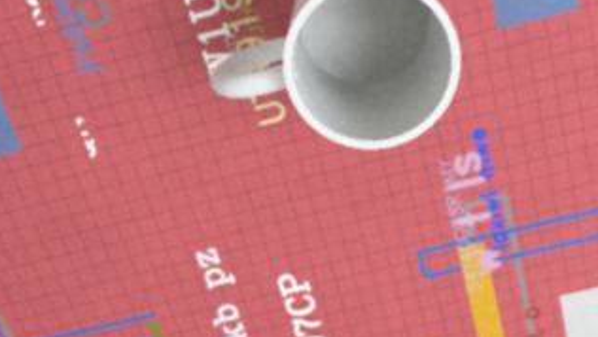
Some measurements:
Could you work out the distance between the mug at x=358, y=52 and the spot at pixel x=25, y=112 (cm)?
About 17.2 cm.
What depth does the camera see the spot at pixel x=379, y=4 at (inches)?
Somewhere near 16.0 in.
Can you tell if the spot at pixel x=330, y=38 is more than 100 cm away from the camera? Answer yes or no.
No
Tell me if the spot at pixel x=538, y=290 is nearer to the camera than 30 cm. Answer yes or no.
No
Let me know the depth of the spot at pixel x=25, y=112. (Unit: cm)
That's 43.8 cm.
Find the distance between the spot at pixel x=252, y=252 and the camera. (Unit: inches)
That's 18.2 in.
